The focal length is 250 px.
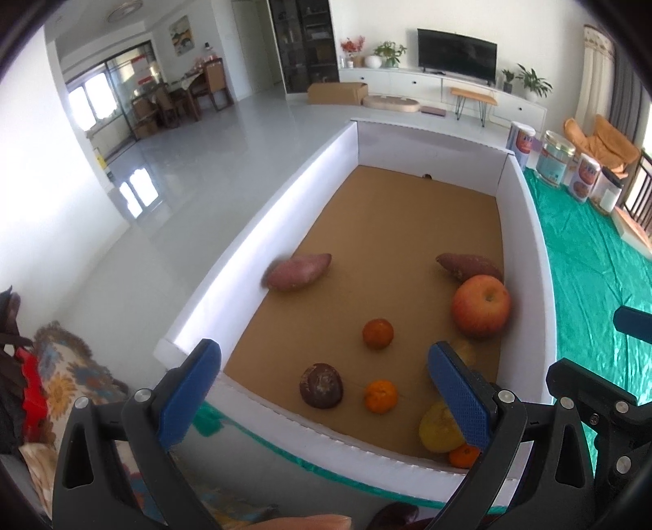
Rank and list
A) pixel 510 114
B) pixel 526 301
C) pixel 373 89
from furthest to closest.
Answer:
pixel 373 89 > pixel 510 114 > pixel 526 301

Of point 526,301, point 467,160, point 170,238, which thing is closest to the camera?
point 526,301

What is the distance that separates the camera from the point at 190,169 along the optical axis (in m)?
1.924

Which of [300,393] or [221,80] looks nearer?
[300,393]

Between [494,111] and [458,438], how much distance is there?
2928mm

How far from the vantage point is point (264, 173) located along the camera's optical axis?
1637mm

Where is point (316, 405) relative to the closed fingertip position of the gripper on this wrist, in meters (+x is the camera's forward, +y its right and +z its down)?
(0.076, -0.006, 0.089)

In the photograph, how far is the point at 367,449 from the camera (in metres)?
0.183

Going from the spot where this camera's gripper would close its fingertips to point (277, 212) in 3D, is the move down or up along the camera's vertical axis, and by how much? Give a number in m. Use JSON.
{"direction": "up", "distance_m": 0.098}

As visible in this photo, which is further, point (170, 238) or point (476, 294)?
point (170, 238)

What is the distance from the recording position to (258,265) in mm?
270

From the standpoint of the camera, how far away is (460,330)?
0.794 ft

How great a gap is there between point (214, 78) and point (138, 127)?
177.4 cm

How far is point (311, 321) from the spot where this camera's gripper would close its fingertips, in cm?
14.9

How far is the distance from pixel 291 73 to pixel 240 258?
11.190 feet

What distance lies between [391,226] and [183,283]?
1.125 m

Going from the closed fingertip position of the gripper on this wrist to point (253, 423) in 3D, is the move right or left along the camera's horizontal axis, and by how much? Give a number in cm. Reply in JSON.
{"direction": "left", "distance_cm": 4.3}

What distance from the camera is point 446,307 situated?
0.265 m

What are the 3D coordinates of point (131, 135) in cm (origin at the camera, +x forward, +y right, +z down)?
(320.7, -364.1, -255.3)

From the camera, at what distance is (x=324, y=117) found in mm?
2184

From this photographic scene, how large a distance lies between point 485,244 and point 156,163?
3177 mm

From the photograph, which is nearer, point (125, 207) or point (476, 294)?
point (476, 294)

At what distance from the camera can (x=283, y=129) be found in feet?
6.913

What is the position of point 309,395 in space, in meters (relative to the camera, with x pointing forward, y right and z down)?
(0.207, -0.012, 0.113)

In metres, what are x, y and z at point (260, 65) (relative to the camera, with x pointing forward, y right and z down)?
(3.081, -1.050, -3.426)

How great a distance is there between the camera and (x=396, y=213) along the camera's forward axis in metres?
0.368

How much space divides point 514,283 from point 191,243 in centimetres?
146.1
